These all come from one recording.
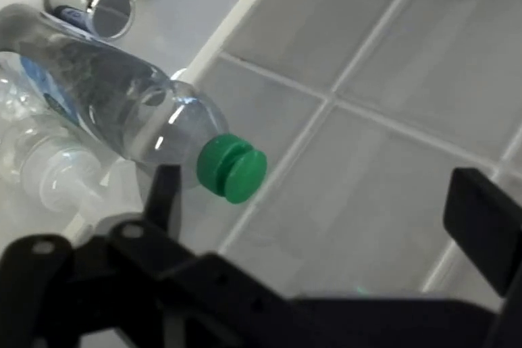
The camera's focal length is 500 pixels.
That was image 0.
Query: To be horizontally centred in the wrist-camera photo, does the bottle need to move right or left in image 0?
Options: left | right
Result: right
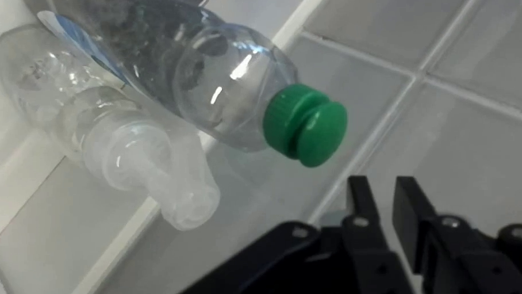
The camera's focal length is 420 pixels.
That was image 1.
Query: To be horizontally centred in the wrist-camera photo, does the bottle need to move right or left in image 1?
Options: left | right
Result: right
